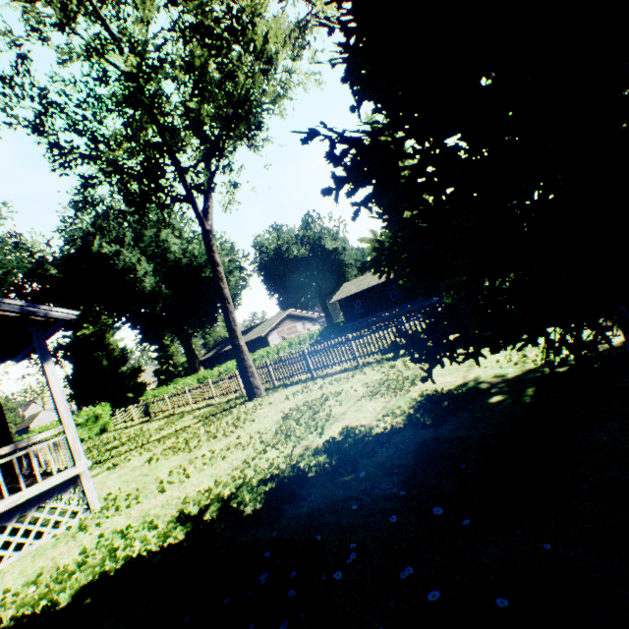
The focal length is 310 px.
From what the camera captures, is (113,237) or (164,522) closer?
(164,522)

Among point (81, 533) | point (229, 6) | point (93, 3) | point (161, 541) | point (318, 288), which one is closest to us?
point (161, 541)

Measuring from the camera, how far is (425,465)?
13.0 feet

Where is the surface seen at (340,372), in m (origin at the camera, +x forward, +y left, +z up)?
(13.31, -1.10, -2.48)

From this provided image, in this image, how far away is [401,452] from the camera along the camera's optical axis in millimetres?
4664

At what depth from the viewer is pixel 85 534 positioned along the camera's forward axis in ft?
19.7

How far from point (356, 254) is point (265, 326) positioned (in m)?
27.9

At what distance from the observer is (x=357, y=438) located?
567 cm

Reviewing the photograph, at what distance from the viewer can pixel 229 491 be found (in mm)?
5504

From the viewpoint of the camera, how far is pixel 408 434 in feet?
16.9

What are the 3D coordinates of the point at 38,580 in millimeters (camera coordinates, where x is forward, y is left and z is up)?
(4684, 4105, -3959)

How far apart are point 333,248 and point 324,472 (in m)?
51.8

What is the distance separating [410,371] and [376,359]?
3.99 m

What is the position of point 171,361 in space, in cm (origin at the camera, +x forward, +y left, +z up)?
(5638, 2563, -837)

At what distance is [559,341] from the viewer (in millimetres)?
4035

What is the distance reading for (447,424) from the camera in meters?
5.04

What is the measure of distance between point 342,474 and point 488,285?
3391mm

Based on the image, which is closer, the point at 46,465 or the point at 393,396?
the point at 393,396

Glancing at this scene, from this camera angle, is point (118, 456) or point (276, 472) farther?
point (118, 456)

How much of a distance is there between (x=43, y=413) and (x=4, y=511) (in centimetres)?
8399

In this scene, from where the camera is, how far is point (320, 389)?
11250 mm

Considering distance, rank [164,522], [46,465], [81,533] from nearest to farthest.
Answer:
1. [164,522]
2. [81,533]
3. [46,465]

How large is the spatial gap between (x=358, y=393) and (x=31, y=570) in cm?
728
